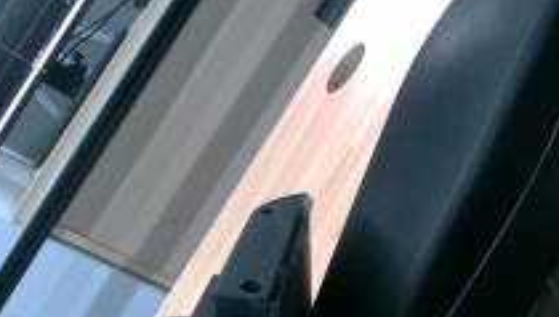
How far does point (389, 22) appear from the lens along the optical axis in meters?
0.462

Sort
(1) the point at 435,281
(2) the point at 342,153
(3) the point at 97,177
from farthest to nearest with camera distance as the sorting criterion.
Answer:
(3) the point at 97,177 → (2) the point at 342,153 → (1) the point at 435,281

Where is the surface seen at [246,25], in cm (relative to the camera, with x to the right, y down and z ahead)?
(-7.7, -33.3, 152.1)

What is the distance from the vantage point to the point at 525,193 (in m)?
0.072

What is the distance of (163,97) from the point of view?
4.891 feet

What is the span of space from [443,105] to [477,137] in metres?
0.011

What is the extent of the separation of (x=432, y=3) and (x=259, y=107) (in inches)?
46.89

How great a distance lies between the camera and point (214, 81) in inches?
60.22

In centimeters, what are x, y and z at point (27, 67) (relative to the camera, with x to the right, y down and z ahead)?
(-70.1, -25.0, 177.0)

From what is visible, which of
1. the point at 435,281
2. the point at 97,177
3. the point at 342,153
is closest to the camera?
the point at 435,281

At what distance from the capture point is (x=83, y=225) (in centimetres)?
145.7

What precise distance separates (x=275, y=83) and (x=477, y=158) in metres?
1.530

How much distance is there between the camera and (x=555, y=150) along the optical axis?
72 millimetres

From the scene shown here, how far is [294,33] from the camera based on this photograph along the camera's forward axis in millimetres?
1564

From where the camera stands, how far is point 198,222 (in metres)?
1.572

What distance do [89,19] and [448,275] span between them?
2026mm

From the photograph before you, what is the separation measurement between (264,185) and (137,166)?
40.98 inches

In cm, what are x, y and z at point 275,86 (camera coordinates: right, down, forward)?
(-0.4, -19.0, 159.1)

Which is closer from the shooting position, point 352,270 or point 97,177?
point 352,270

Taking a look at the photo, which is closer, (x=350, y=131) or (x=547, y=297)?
(x=547, y=297)

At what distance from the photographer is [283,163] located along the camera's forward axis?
489 mm

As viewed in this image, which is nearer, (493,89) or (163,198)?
(493,89)

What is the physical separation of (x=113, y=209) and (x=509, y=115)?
4.845ft
